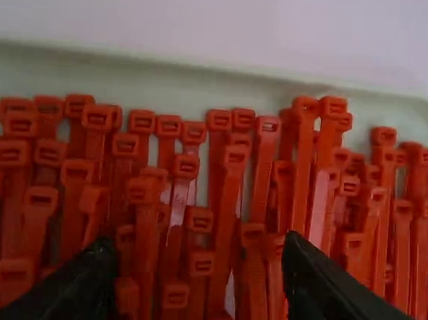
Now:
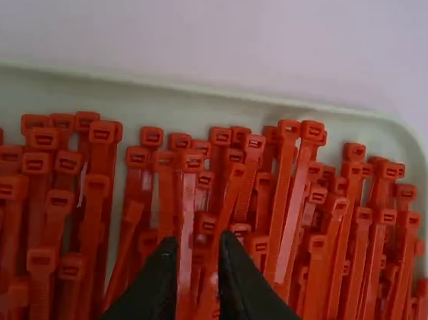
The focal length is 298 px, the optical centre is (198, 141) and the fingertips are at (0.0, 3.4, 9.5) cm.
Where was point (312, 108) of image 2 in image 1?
[331, 86]
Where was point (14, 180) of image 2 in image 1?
out of view
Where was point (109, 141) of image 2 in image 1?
[106, 127]
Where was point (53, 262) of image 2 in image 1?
[30, 277]
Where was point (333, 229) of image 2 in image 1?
[371, 226]
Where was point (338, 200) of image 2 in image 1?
[375, 190]
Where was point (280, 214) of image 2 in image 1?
[302, 210]
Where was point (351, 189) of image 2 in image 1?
[386, 178]
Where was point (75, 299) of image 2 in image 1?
out of view
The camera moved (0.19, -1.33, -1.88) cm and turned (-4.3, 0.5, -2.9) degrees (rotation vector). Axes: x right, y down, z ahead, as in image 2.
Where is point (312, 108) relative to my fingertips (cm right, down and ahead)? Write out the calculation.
Match in image 1: (331, 86)
Lens distortion: small
Without the rotation = (331, 86) rotated by (4.3, -0.5, 2.9) degrees = (333, 70)
Parallax in y = 70 - 108 = -38 px
Pixels from centre = 70 - 141 = -71 px
Depth = (focal length × move down - pixels from centre × move ahead) / parallax = (298 × (-1.33) - (-71) × (-1.88)) / (-38) = (-396.34 - 133.48) / (-38) = -529.82 / (-38) = 13.9 cm
Right of the camera = (x - centre x) × depth / focal length = (312 - 198) × 13.9 / 298 = 5.3 cm
Down from the camera = (y - centre y) × depth / focal length = (108 - 141) × 13.9 / 298 = -1.5 cm
Offset = (right, down, depth) - fingertips = (5.3, -1.5, 13.9) - (0.0, 3.4, 9.5) = (5.3, -4.9, 4.4) cm
Would closing now pinch that exact spot? no
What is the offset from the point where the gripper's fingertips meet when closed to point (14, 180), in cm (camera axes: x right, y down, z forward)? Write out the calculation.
Match in image 1: out of view, so can't triangulate
Estimated depth ≈ 9.9 cm
Right of the camera = (x - centre x) × depth / focal length = (14 - 198) × 9.9 / 298 = -6.1 cm
Down from the camera = (y - centre y) × depth / focal length = (180 - 141) × 9.9 / 298 = 1.3 cm
Offset = (right, down, depth) - fingertips = (-6.1, 1.3, 9.9) - (0.0, 3.4, 9.5) = (-6.1, -2.1, 0.4) cm
Would closing now pinch that exact spot? no
